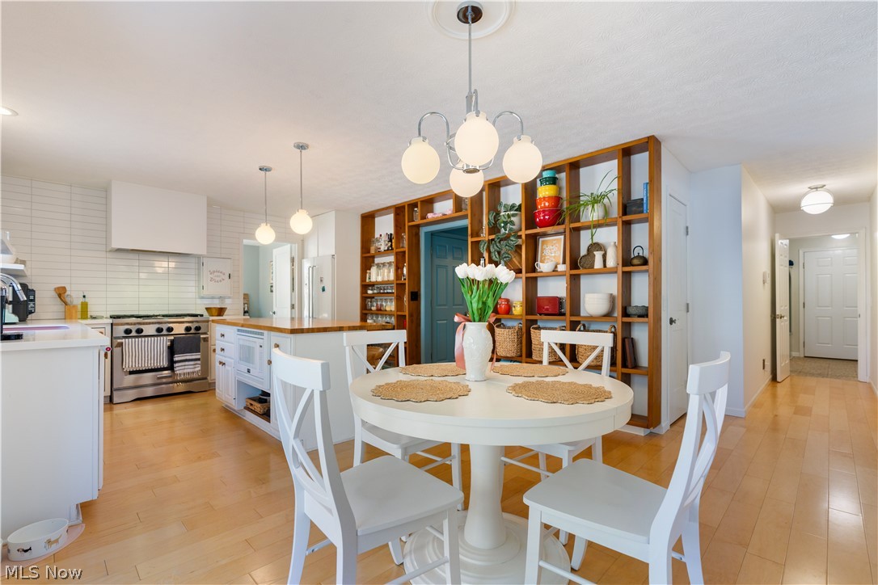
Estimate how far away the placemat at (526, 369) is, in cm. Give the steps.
Edge pixels: (492, 369), (568, 371)
Physical span: about 39.7 cm
Span in the image = sqrt((568 - 492)^2 + (371 - 369)^2) = 76 px
Focal length: about 390 px
Depth = focal length * physical span / span in the image = 390 * 39.7 / 76 = 203.7 cm
